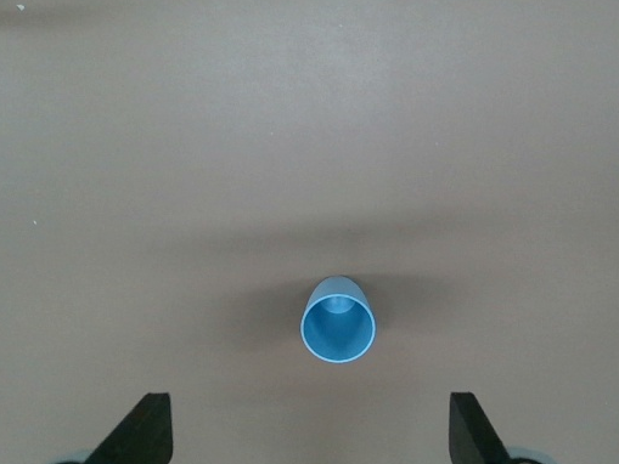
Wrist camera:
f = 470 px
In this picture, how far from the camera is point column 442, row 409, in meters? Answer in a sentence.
Relative to the camera, point column 442, row 409 sits at a depth of 0.623 m.

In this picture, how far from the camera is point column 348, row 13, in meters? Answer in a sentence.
Relative to the camera, point column 348, row 13 sits at a depth of 0.508 m.

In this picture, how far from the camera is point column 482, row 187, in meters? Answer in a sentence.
Relative to the camera, point column 482, row 187 sits at a depth of 0.549 m.

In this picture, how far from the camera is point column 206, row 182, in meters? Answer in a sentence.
Relative to the camera, point column 206, row 182 sits at a depth of 0.564 m.

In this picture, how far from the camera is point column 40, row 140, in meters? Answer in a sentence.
Relative to the camera, point column 40, row 140 sits at a depth of 0.560 m.

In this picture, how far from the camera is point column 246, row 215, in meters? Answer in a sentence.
Relative to the camera, point column 246, row 215 sits at a depth of 0.572 m.

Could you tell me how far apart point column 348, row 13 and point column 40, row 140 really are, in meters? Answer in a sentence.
distance from point column 348, row 13 to point column 40, row 140 is roughly 0.379 m

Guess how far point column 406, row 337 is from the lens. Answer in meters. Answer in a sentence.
The photo places point column 406, row 337 at a depth of 0.602 m.

